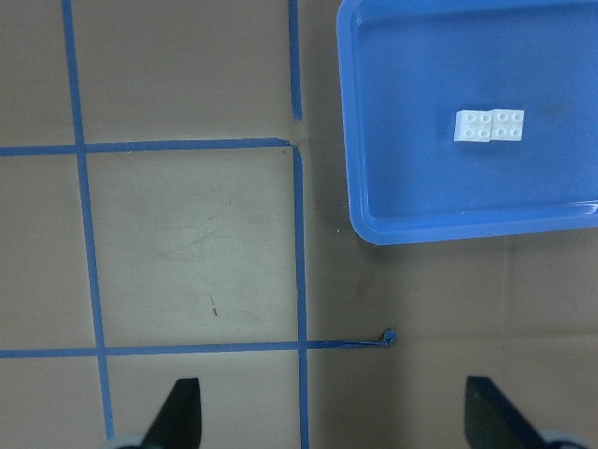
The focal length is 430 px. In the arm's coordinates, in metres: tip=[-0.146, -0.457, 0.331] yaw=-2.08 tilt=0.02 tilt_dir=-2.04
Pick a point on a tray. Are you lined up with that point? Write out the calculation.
Tray: pixel (420, 188)
Spot straight below the gripper: (309, 243)
Gap right in the image ~ 0.127 m
Gap up in the image ~ 0.061 m
Image right, in the arm's axes = (cos(yaw), sin(yaw)) = (cos(-2.08), sin(-2.08)) = (-0.487, -0.873)
Image up, in the arm's axes = (-sin(yaw), cos(yaw)) = (0.873, -0.487)
Move = gap right * image right + gap up * image up = 0.127 * (-0.487, -0.873) + 0.061 * (0.873, -0.487) = (-0.009, -0.141) m
New position = tip + move = (-0.146, -0.457) + (-0.009, -0.141) = (-0.155, -0.598) m
Distance to move = sqrt((-0.009)**2 + (-0.141)**2) = 0.141 m
Lined up (within 0.02 m)? 0.141 >= 0.02, so no
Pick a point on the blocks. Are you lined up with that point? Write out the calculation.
Blocks: pixel (489, 125)
Spot straight below the gripper: (309, 243)
Gap right in the image ~ 0.193 m
Gap up in the image ~ 0.126 m
Image right, in the arm's axes = (cos(yaw), sin(yaw)) = (cos(-2.08), sin(-2.08)) = (-0.487, -0.873)
Image up, in the arm's axes = (-sin(yaw), cos(yaw)) = (0.873, -0.487)
Move = gap right * image right + gap up * image up = 0.193 * (-0.487, -0.873) + 0.126 * (0.873, -0.487) = (0.016, -0.230) m
New position = tip + move = (-0.146, -0.457) + (0.016, -0.230) = (-0.130, -0.687) m
Distance to move = sqrt(0.016**2 + (-0.230)**2) = 0.231 m
Lined up (within 0.02 m)? 0.231 >= 0.02, so no
